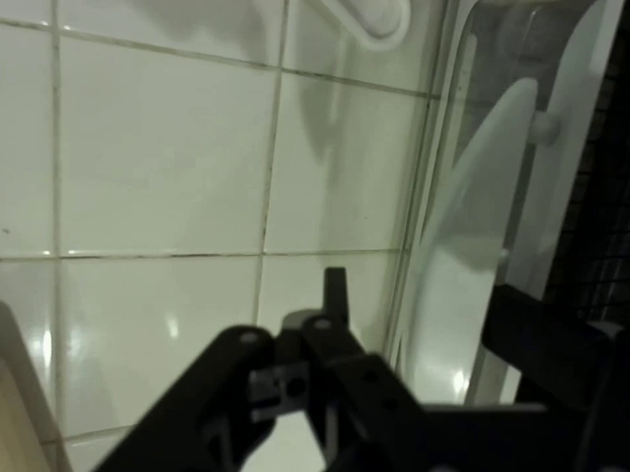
Q1. What distance separates the rack at [627, 216] from the camera in inches? A rough figure will do. Say it as you would aloud.
A1. Thirteen inches

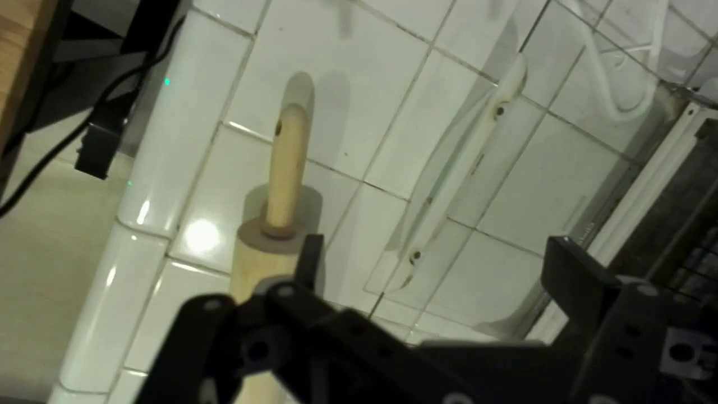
Q2. What distance separates the point at [300, 299] from the camera in inches? A rough figure will do. Say it as you would aloud.
A2. Four inches

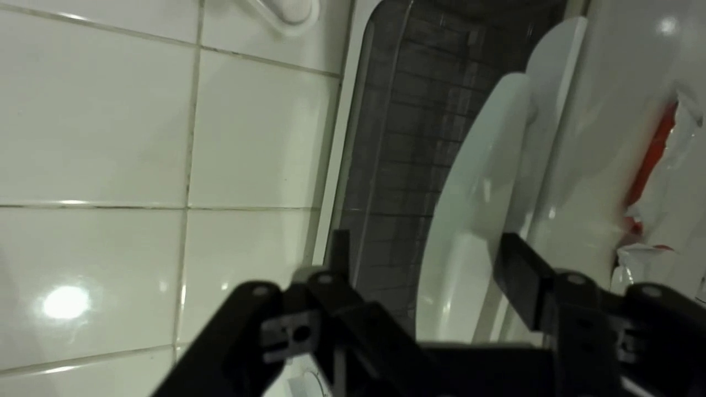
Q3. What distance separates the point at [589, 182] from the camera in inches? A rough figure will do. Say it as you would aloud.
A3. Seven inches

